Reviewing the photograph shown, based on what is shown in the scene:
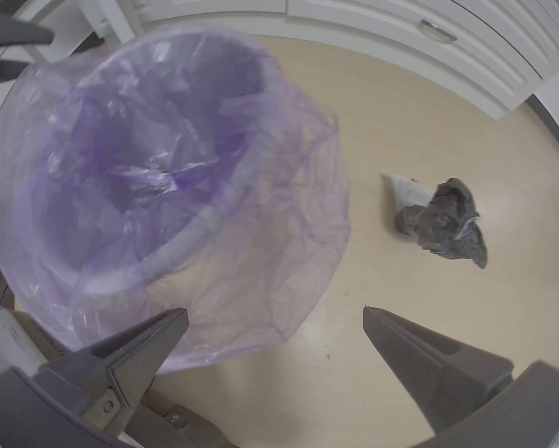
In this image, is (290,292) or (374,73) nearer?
(290,292)

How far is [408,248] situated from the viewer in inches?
12.51

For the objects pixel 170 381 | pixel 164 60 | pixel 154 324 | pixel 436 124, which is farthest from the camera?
pixel 436 124

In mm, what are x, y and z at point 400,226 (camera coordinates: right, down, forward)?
(213, 5, 306)

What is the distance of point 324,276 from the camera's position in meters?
0.307

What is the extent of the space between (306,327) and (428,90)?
0.696 m

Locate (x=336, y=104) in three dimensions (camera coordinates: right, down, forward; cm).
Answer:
(13.3, -26.8, 37.9)

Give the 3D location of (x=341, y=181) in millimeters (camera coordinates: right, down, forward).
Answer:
(114, -79, 340)

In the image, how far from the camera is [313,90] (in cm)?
38.6

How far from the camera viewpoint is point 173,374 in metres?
0.263

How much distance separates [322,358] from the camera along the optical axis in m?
0.279

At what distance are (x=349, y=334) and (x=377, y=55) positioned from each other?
28.09 inches

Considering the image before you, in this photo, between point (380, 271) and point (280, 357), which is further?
point (380, 271)

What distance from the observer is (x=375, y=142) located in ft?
1.182

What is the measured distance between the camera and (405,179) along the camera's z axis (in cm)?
29.6

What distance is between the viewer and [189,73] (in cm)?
14.3

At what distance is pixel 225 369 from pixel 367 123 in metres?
0.553

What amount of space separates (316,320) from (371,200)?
0.233 m

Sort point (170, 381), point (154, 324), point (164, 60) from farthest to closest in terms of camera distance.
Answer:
point (170, 381), point (164, 60), point (154, 324)

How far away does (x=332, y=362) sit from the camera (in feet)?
0.909

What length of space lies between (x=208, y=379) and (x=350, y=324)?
263 mm

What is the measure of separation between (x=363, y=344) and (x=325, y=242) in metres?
0.191

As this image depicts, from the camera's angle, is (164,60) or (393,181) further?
(393,181)
